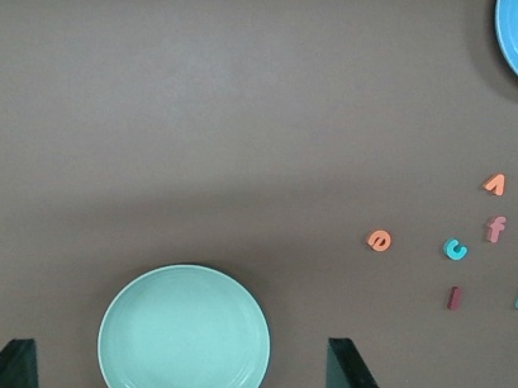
Is the fingertip distance to the green plate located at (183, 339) shorter than 14 inches? Write 1 for yes and 0 for no.
0
